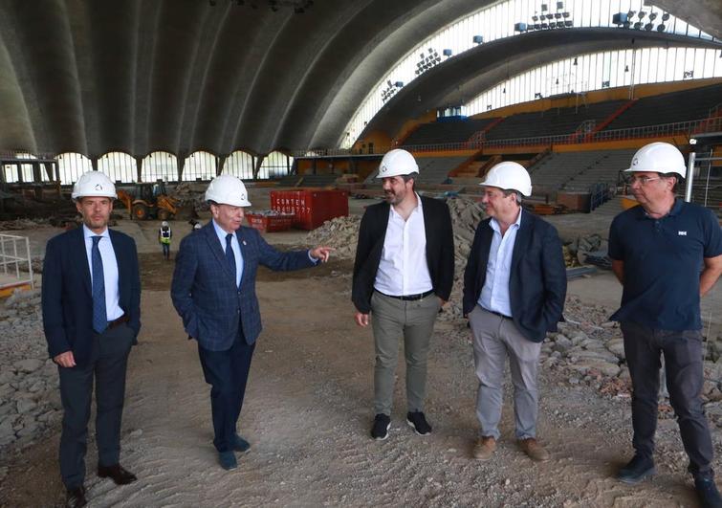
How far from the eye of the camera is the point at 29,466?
153 inches

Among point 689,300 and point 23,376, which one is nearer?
point 689,300

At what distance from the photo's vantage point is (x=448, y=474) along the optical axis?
11.3ft

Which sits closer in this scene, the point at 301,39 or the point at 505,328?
the point at 505,328

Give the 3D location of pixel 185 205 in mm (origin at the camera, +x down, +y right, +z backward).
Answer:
(-2537, -9104, -26547)

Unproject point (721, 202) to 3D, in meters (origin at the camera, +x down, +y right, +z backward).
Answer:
(-1.63, 11.38, -16.11)

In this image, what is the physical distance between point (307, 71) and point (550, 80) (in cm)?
2450

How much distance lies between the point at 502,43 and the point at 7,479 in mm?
48171

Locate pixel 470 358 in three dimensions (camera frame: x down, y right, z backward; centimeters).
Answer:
(119, 124, -580)

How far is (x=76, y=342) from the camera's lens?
3.03m

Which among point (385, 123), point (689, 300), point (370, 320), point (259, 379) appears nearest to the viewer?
point (689, 300)

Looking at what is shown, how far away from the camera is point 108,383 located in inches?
130

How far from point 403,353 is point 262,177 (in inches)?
2239

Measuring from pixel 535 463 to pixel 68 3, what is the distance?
43.3 meters

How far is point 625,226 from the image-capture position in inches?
125

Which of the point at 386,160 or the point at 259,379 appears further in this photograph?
the point at 259,379

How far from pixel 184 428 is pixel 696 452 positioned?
12.0 ft

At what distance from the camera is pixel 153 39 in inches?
1550

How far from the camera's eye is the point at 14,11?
3522 cm

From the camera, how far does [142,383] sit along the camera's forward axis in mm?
5285

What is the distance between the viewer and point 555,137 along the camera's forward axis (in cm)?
3866

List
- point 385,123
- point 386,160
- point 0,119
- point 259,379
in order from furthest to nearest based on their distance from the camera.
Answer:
1. point 385,123
2. point 0,119
3. point 259,379
4. point 386,160

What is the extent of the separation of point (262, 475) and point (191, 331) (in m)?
1.11
